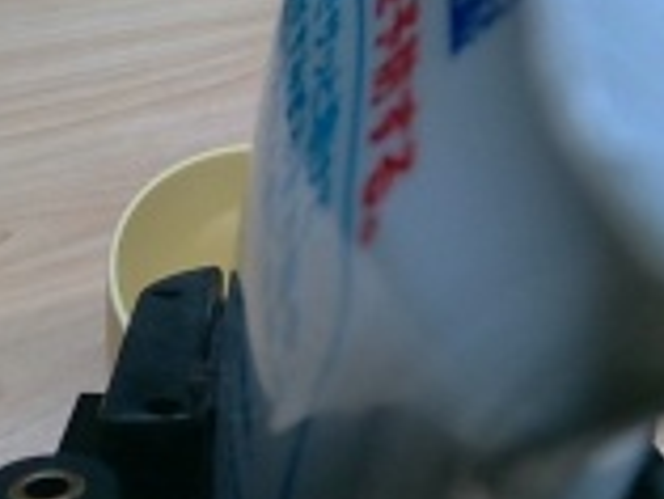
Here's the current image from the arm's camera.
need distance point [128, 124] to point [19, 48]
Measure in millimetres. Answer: 65 mm
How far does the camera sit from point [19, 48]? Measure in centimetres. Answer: 39.2 cm
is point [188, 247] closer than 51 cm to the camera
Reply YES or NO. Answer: YES
